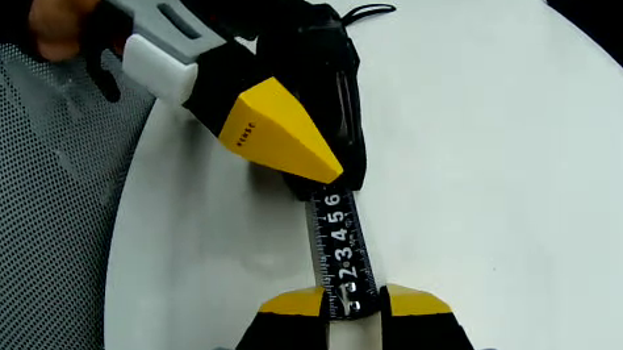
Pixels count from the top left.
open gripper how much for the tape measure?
About 2.3 cm.
